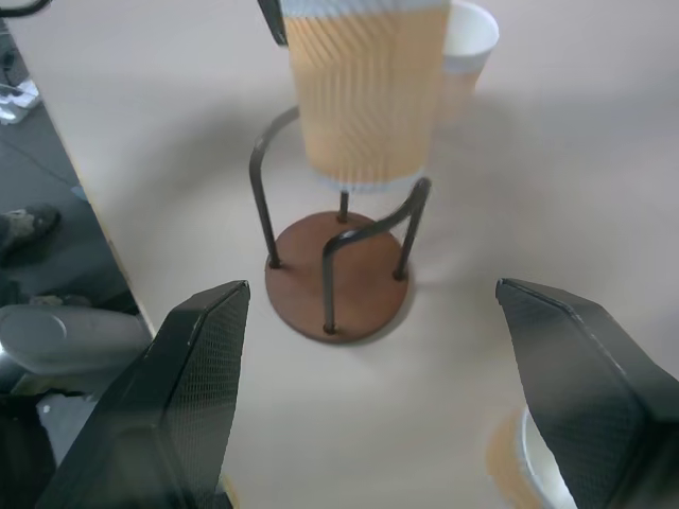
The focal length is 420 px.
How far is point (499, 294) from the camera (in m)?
0.105
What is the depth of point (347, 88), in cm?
15.5
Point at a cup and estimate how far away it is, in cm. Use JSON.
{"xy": [366, 57], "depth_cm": 14.5}
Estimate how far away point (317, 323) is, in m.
0.291
